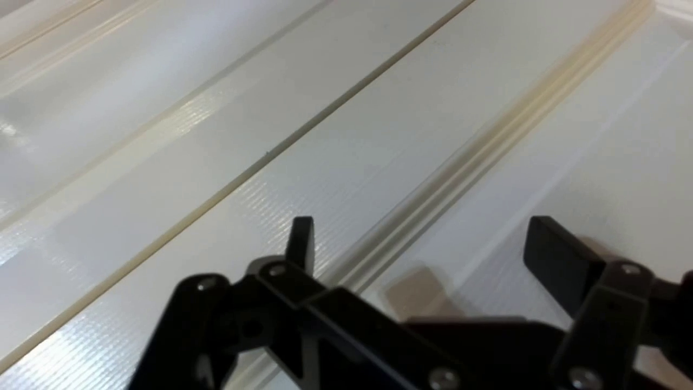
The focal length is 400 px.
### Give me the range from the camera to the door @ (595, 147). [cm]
20.2 cm from the camera.

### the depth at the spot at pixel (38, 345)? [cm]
I'd say 20.0 cm.

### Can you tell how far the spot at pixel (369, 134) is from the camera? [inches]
9.4 in or so.

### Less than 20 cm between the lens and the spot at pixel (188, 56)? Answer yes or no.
No.

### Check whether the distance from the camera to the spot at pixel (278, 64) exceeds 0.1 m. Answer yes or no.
Yes.

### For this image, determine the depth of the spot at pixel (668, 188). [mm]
182 mm.

